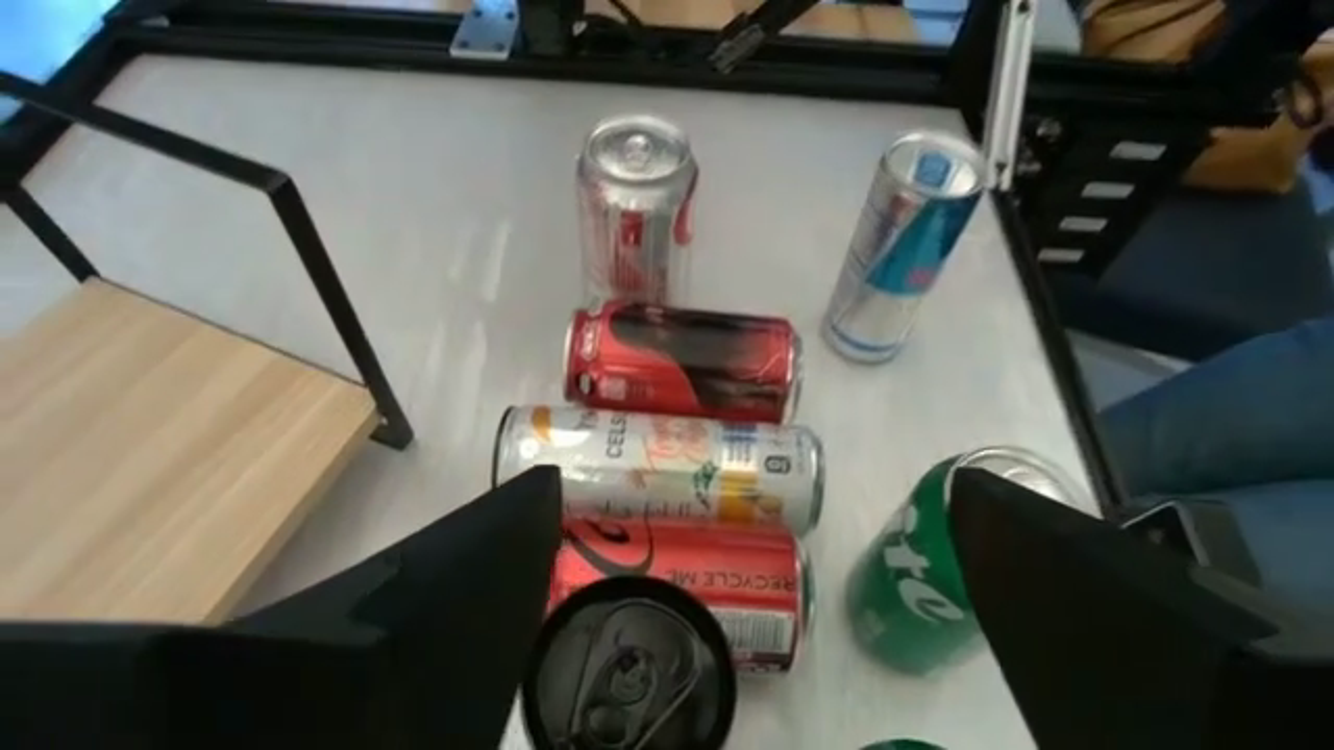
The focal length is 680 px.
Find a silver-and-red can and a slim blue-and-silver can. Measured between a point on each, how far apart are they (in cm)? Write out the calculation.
Silver-and-red can: at (634, 198), depth: about 34.6 cm
Slim blue-and-silver can: at (899, 246), depth: about 34.7 cm
Gap in the image plane: about 13.8 cm
Depth gap = 34.7 - 34.6 = 0.1 cm
Distance = sqrt(gap in the image plane^2 + depth gap^2) = sqrt(13.8^2 + 0.1^2) = 13.8 cm
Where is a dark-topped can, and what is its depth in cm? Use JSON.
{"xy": [624, 665], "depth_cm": 17.3}
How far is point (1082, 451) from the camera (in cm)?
39.9
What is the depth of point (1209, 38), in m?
0.571
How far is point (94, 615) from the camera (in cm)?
27.3
